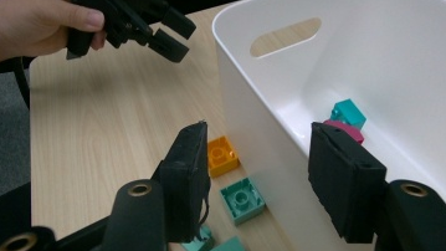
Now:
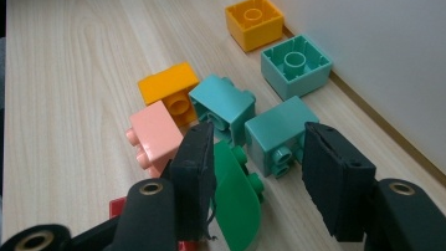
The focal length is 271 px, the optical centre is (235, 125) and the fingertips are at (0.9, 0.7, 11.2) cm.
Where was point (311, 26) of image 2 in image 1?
[255, 171]
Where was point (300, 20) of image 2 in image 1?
[248, 165]
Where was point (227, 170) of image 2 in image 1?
out of view
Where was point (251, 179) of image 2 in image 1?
out of view
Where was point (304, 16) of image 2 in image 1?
[252, 164]
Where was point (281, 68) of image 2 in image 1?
[231, 205]
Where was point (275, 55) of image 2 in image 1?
[228, 193]
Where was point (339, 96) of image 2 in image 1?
[271, 220]
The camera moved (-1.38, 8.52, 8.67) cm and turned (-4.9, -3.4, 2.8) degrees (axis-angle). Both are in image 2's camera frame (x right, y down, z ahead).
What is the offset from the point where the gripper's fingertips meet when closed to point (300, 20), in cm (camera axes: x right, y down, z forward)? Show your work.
Match in image 1: (248, 165)
Lens distortion: small
With the camera's turn undone = (248, 165) rotated by (4.9, 3.4, -2.8) degrees = (265, 141)
Parallax in y = 141 - 20 = 121 px
Pixels from centre = 141 - 125 = 16 px
Depth = (focal length * move down - pixels from centre * move ahead) / parallax = (271 * 8.52 - 16 * 8.67) / 121 = (2308.92 - 138.72) / 121 = 2170.2 / 121 = 17.9 cm
Right of the camera = (x - centre x) * depth / focal length = (300 - 235) * 17.9 / 271 = 4.3 cm
Down from the camera = (y - centre y) * depth / focal length = (20 - 125) * 17.9 / 271 = -6.9 cm
Offset = (right, down, depth) - fingertips = (4.3, -6.9, 17.9) - (0.9, 0.7, 11.2) = (3.4, -7.6, 6.7) cm
Would closing now pinch that exact spot? no
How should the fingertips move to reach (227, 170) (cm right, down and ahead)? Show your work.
Match in image 1: out of view, so can't triangulate
Estimated depth ≈ 11.9 cm
Right of the camera = (x - centre x) * depth / focal length = (227 - 235) * 11.9 / 271 = -0.4 cm
Down from the camera = (y - centre y) * depth / focal length = (170 - 125) * 11.9 / 271 = 2.0 cm
Offset = (right, down, depth) - fingertips = (-0.4, 2.0, 11.9) - (0.9, 0.7, 11.2) = (-1.3, 1.3, 0.7) cm
Would closing now pinch that exact spot? maybe
